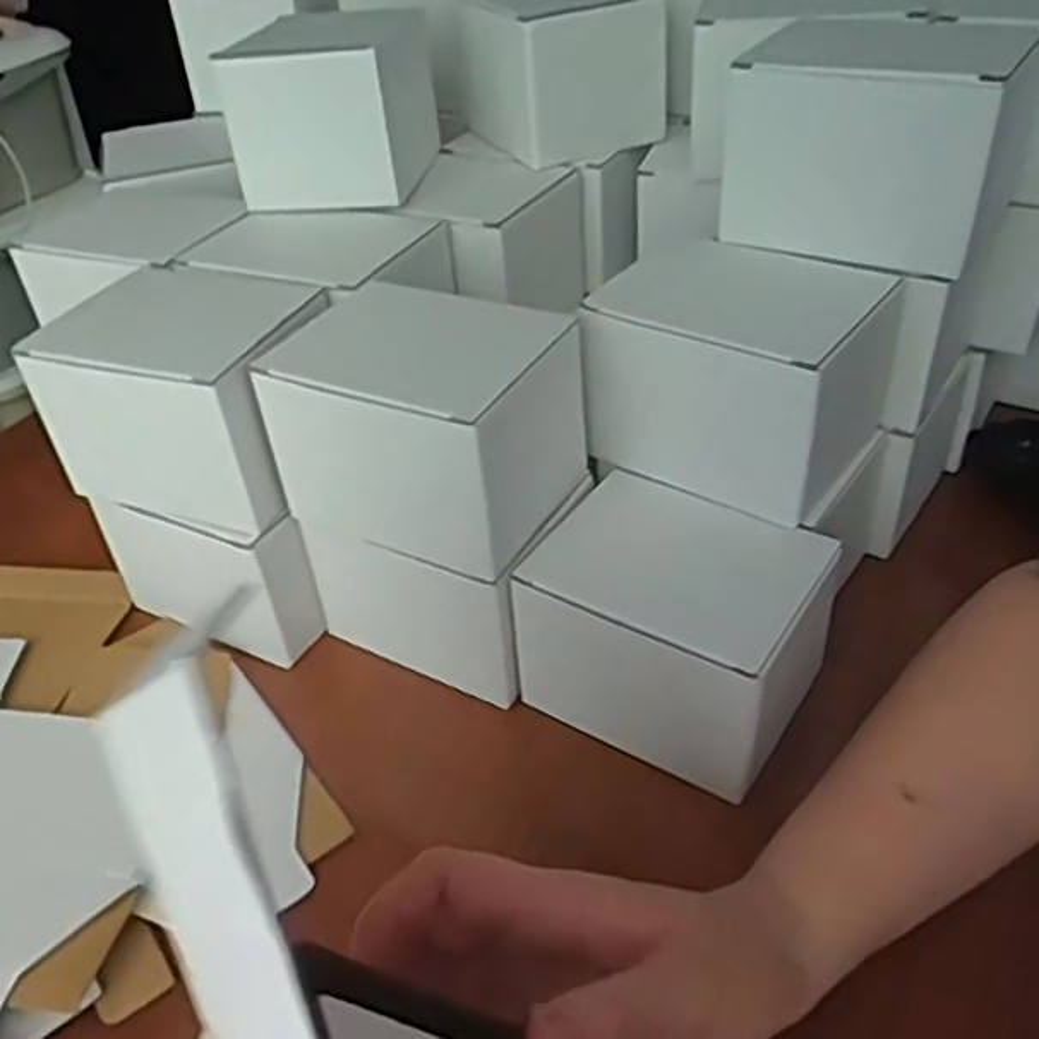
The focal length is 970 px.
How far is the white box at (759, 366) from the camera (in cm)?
46.3
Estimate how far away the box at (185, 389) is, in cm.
47.5
